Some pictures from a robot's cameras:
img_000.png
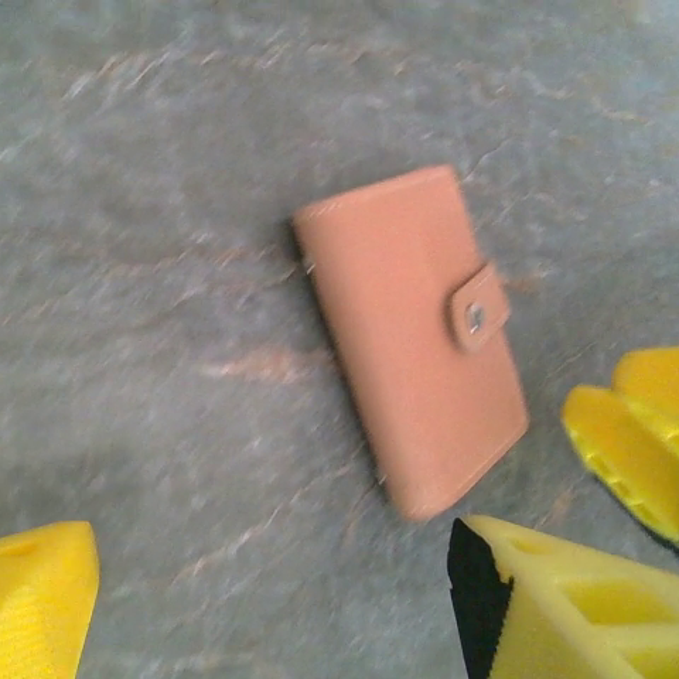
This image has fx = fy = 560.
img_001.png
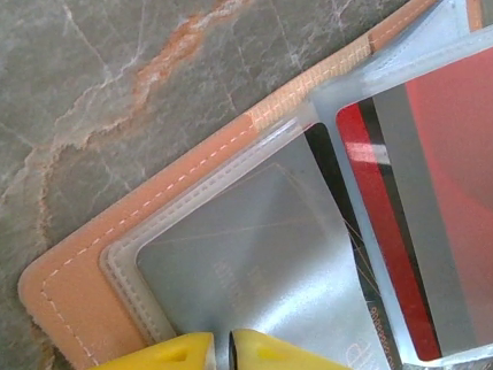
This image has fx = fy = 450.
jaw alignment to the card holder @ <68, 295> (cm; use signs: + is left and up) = (3, 2)
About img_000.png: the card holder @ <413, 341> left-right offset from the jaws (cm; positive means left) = -4
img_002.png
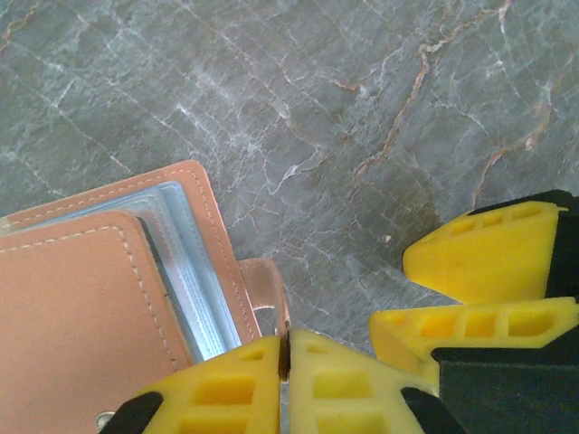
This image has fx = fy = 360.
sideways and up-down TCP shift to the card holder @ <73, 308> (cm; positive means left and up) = (6, 1)
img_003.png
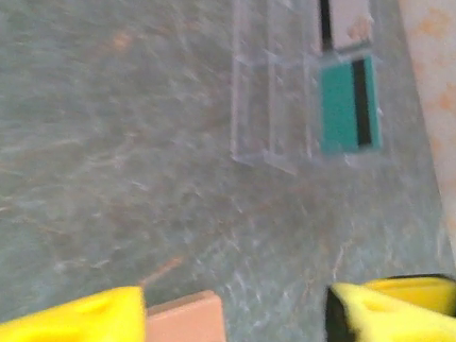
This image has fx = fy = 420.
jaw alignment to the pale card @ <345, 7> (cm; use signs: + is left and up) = (-11, 2)
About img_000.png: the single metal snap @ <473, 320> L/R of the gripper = right
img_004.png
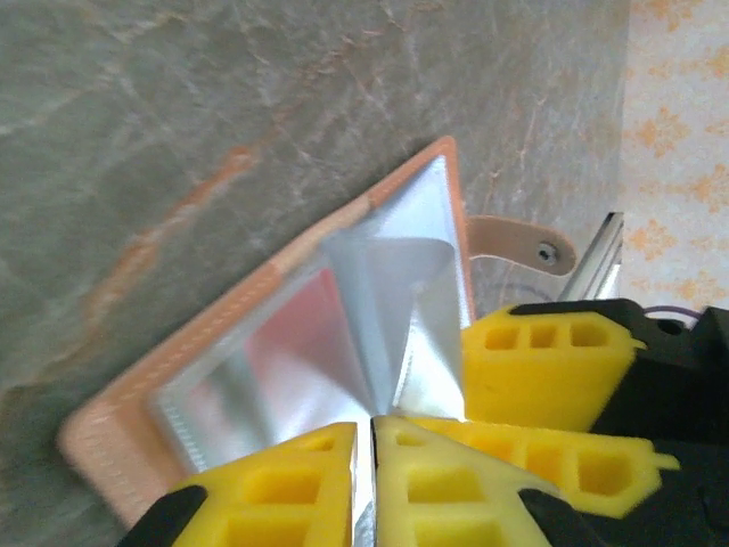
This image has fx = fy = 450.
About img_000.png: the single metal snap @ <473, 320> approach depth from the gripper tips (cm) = 10
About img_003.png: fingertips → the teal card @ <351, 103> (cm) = 32
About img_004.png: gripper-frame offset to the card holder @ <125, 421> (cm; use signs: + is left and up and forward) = (5, 1, 0)
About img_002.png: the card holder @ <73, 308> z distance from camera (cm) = 10
